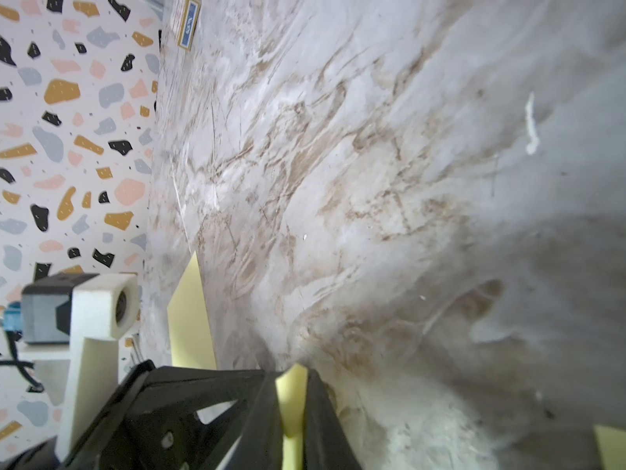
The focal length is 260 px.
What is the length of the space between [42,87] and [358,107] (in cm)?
66.1

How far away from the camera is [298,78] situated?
177mm

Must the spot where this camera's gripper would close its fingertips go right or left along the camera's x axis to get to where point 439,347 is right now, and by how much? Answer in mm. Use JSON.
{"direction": "right", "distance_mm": 55}

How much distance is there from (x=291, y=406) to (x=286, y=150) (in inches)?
5.79

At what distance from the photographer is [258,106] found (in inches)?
8.49

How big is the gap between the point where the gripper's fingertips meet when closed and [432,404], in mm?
54

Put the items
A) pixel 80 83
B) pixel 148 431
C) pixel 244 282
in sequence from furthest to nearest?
1. pixel 80 83
2. pixel 244 282
3. pixel 148 431

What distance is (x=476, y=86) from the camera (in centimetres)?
10.0

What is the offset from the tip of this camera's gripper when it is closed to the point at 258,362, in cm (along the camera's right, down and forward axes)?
(-3.5, 3.9, 10.0)

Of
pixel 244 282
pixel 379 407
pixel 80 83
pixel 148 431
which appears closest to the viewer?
pixel 379 407

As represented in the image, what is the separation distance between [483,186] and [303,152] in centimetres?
10.3

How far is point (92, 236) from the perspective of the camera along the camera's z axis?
52.9 centimetres

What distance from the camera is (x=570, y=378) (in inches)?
3.14

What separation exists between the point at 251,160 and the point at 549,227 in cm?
19.1

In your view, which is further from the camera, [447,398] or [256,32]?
[256,32]

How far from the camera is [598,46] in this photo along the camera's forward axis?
0.260 ft

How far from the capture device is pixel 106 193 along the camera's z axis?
540 millimetres

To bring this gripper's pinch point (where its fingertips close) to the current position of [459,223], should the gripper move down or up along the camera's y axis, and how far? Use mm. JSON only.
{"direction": "up", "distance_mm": 54}

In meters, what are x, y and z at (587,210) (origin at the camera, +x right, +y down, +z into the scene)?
(0.076, -0.006, 0.079)

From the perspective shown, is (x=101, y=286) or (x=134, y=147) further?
(x=134, y=147)

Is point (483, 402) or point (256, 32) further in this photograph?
point (256, 32)

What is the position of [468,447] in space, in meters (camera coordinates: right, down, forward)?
(0.053, 0.069, 0.096)

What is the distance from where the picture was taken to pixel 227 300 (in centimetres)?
23.8

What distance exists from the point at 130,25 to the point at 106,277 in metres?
0.659

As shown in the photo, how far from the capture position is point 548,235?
8.5 centimetres

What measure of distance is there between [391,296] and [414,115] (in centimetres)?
7.4

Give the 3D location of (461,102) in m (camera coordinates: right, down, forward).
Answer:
(0.055, -0.047, 0.104)
